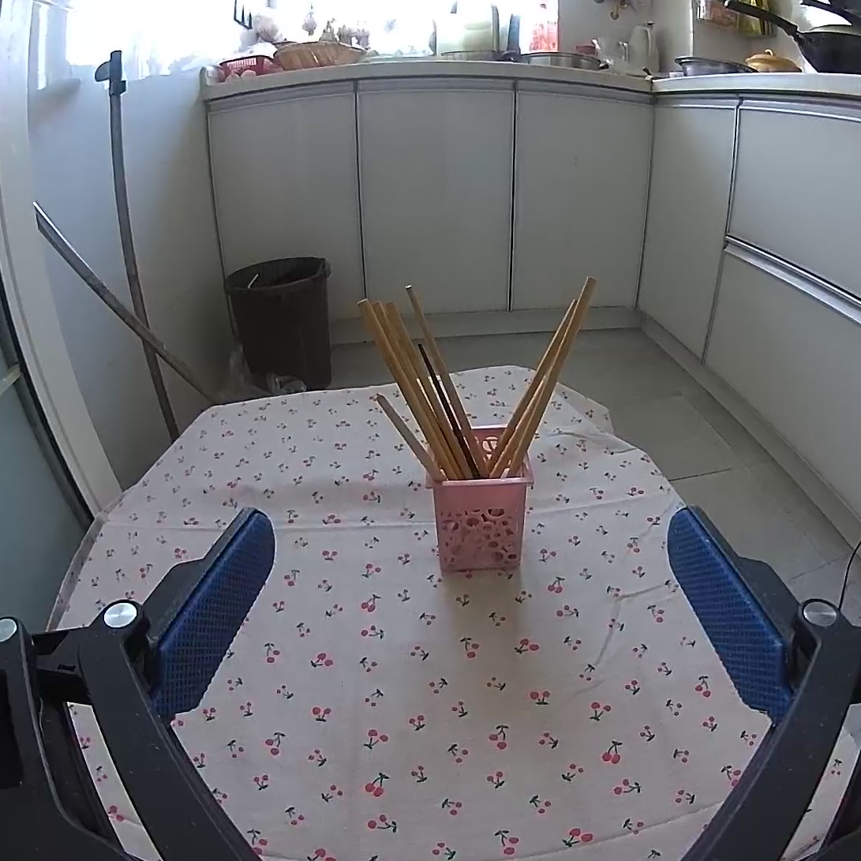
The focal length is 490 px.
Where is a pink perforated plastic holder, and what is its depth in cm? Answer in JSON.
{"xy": [480, 516], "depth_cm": 36.4}
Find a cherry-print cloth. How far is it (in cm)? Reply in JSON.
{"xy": [550, 723], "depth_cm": 26.7}
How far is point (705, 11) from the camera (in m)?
1.15
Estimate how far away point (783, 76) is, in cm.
63.9
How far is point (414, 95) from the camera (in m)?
1.08
